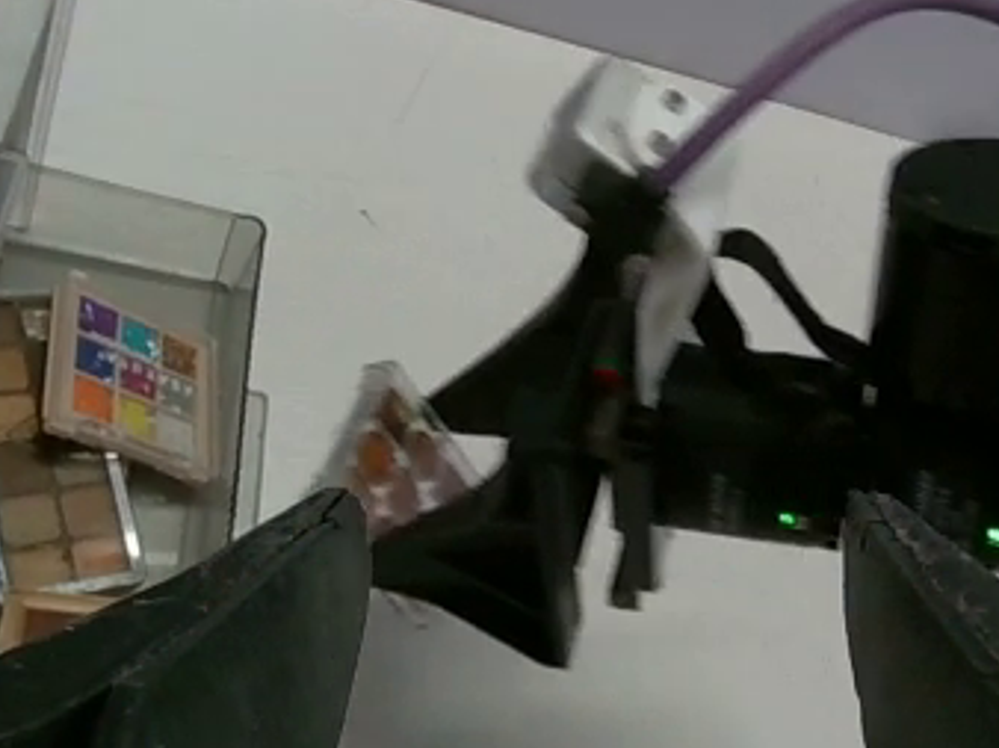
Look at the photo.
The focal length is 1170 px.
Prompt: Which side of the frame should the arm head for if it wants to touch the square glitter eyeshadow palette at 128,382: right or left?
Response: Left

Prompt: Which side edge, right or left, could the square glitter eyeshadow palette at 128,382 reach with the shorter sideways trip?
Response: Left

